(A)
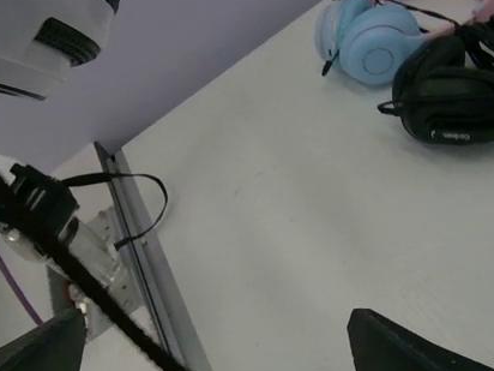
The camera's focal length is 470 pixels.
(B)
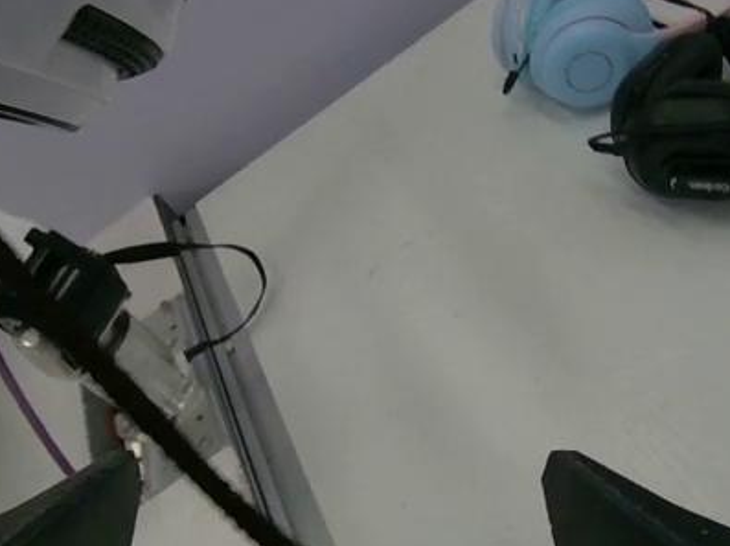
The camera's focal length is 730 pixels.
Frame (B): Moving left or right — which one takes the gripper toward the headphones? right
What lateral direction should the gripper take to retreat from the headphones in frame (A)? left
